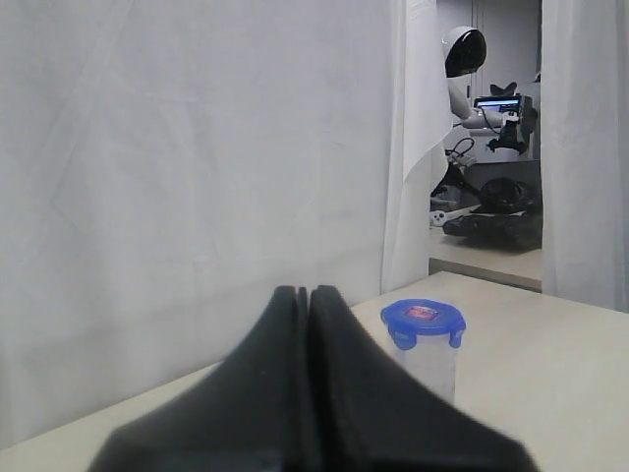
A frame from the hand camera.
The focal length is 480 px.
Locate a blue lid and estimate the distance from the camera (inches). Answer in JSON. -> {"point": [424, 321], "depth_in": 20.5}
Can you see a white curtain? Answer in JSON. -> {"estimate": true}
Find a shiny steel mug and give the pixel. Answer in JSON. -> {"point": null}
